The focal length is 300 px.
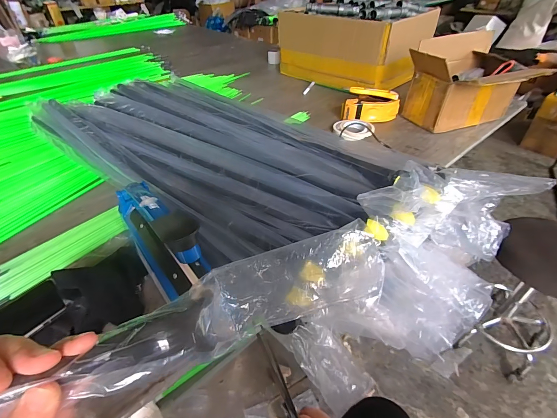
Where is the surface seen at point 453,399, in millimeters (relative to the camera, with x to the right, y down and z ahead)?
(574, 626, 990)

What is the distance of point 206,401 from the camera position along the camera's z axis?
0.99 m

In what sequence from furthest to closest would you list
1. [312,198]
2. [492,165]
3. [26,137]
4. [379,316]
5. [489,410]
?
[492,165]
[489,410]
[26,137]
[312,198]
[379,316]

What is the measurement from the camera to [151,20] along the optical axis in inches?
82.01

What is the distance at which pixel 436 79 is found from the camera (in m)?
0.76

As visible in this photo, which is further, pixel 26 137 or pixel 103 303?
pixel 26 137

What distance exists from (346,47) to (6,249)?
1.05m

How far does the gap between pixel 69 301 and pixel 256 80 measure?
1.03 metres

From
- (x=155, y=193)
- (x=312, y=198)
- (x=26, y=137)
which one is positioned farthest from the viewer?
(x=26, y=137)

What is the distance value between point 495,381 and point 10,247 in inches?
54.55

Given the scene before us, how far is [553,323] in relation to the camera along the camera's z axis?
3.916 ft

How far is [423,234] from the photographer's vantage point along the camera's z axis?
38.7 centimetres

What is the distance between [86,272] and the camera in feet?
1.39

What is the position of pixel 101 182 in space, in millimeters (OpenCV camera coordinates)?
(-396, -59, 650)

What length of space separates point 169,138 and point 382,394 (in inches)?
41.67

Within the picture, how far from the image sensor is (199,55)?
1.57m

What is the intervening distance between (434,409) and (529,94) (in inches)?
89.80

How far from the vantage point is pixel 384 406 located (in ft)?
1.81

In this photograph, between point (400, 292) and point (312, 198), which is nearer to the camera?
point (400, 292)

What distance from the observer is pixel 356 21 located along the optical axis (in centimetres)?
92.9

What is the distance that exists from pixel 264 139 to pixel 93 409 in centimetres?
47.2

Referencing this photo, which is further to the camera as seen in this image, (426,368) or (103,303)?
(426,368)

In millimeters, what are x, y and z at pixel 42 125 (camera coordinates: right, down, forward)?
(-626, -222, 768)
